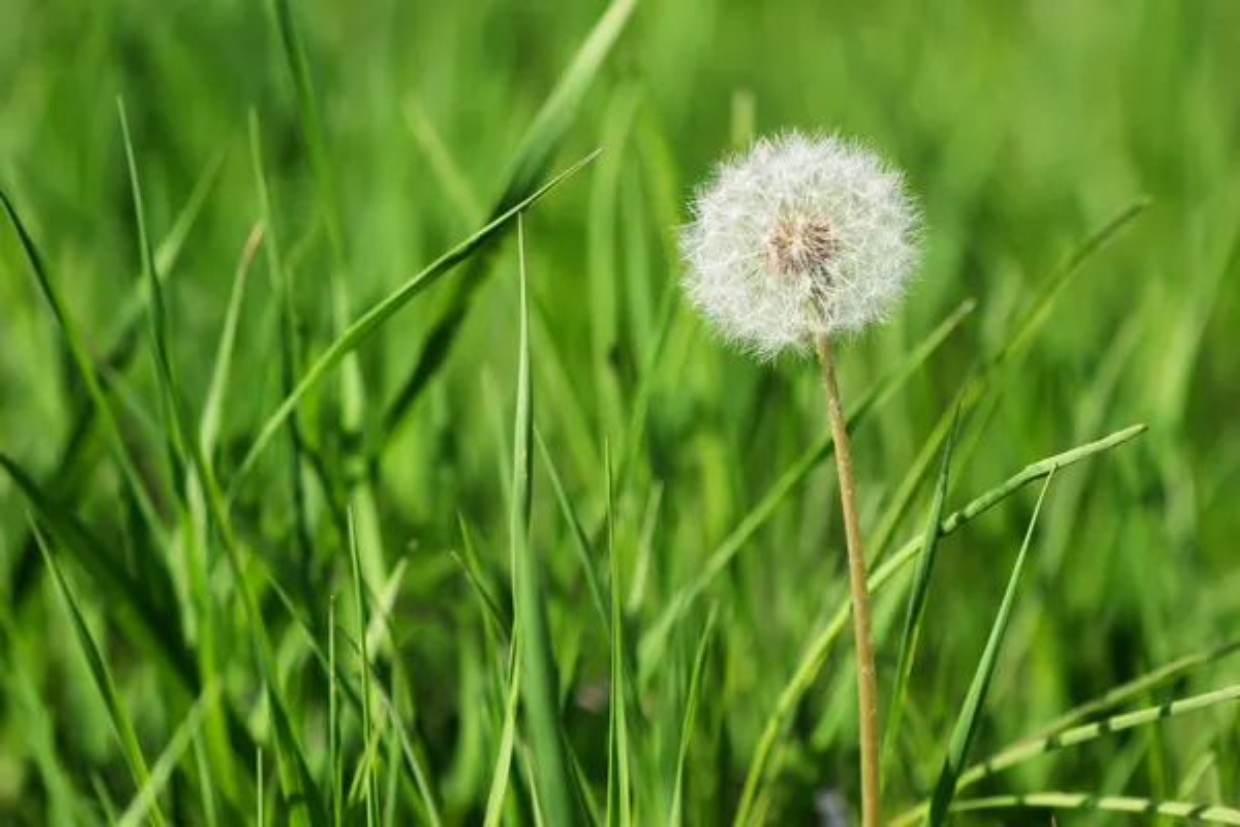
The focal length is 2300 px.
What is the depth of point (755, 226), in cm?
40.9
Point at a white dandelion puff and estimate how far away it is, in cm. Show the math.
Location: (798, 242)
Opposite edges: (689, 294), (906, 193)
Size in the image = sqrt((906 - 689)**2 + (294 - 193)**2) = 239 px
Real size ~ 4.3 cm
Depth = focal length * real size / size in the image = 2300 * 4.3 / 239 = 41.4 cm
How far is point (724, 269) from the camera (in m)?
0.41
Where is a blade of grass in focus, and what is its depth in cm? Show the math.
Location: (916, 602)
Opposite edges: (883, 772), (962, 400)
Size in the image = sqrt((962 - 883)**2 + (772 - 400)**2) = 380 px
Real size ~ 6.8 cm
Depth = focal length * real size / size in the image = 2300 * 6.8 / 380 = 41.2 cm
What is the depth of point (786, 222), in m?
0.41
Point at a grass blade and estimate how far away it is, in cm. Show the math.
Location: (782, 491)
Opposite edges: (637, 660), (972, 300)
Size in the image = sqrt((972 - 637)**2 + (660 - 300)**2) = 492 px
Real size ~ 10.4 cm
Depth = focal length * real size / size in the image = 2300 * 10.4 / 492 = 48.6 cm
